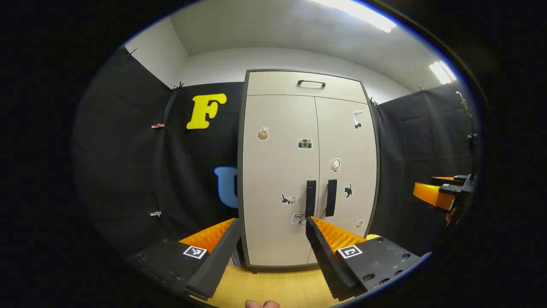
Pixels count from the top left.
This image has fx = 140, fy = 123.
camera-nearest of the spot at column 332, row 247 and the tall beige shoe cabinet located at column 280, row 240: The spot at column 332, row 247
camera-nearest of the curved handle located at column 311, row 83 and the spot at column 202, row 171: The curved handle located at column 311, row 83
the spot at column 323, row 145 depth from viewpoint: 45 cm
